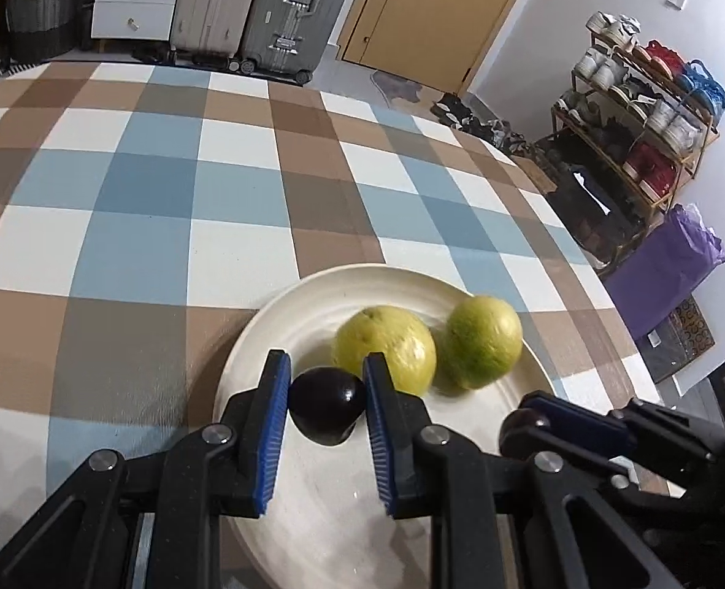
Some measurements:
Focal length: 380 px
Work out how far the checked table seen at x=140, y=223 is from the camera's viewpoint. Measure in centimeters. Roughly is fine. 19 centimeters
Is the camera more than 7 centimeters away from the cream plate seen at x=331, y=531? yes
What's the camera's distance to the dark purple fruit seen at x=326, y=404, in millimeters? 110 millimeters
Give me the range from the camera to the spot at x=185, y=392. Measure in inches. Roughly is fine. 6 inches
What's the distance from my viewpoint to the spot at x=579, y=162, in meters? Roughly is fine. 1.42 meters
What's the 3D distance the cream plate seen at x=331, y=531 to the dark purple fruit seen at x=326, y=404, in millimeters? 75 millimeters
